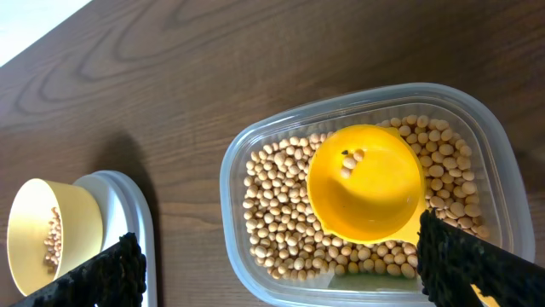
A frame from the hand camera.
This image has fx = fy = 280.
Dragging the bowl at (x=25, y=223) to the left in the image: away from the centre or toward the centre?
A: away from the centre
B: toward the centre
A
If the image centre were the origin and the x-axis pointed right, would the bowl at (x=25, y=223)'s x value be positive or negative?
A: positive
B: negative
B
